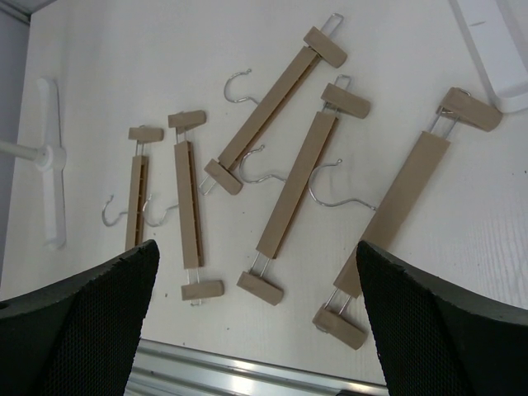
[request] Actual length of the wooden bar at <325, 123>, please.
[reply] ~187 millimetres
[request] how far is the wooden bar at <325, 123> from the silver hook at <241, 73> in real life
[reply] ~163 millimetres
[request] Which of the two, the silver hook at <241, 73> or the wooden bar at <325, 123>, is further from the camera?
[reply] the silver hook
